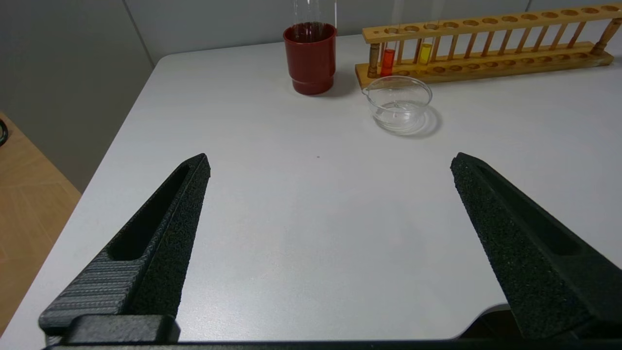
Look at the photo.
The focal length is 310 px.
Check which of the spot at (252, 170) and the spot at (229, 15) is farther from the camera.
the spot at (229, 15)

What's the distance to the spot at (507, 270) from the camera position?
8.8 cm

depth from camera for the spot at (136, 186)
40.1 cm

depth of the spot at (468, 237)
31.2 cm

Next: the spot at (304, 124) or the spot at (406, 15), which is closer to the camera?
the spot at (304, 124)

